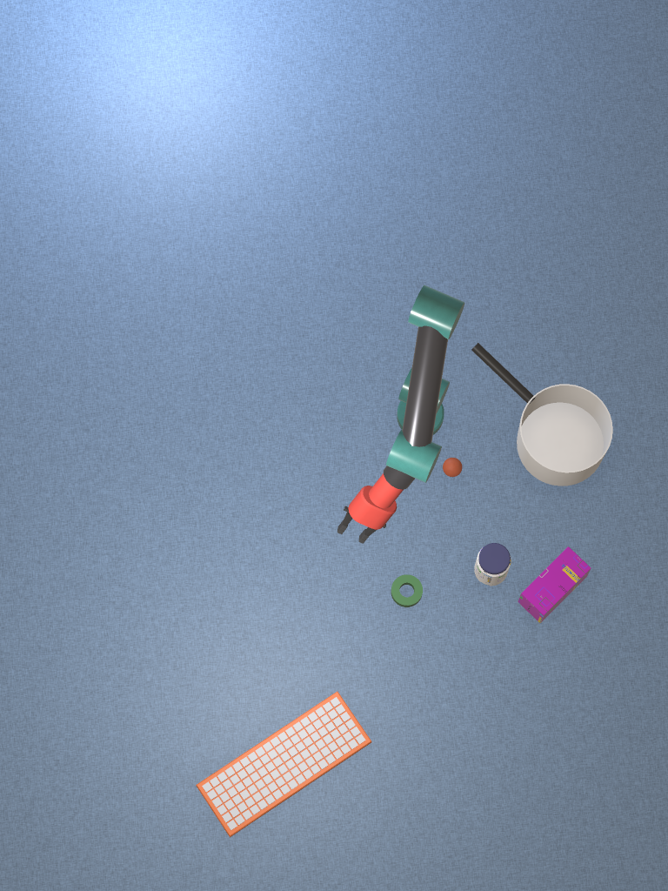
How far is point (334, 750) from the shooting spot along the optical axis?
482.2 centimetres

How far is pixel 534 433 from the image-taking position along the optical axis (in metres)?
5.038

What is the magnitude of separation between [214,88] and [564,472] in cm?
122.8

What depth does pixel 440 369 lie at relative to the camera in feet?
14.509

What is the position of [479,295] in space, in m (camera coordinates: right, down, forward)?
(0.327, -0.336, 5.135)

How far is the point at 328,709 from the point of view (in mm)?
4844

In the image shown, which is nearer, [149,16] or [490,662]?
[490,662]

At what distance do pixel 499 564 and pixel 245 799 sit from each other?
726 mm

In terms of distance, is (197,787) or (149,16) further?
(149,16)

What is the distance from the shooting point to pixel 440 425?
16.450 feet

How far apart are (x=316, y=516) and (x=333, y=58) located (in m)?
1.096

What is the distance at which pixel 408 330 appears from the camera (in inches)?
201.16

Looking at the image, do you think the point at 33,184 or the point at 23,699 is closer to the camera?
the point at 23,699

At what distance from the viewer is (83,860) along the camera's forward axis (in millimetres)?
4764

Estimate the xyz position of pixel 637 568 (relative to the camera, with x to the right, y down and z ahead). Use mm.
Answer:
(656, 266, 4957)

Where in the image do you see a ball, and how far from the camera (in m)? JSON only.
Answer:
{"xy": [452, 467], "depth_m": 4.975}

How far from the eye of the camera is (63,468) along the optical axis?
5008 mm

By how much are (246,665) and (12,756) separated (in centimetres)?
52.8
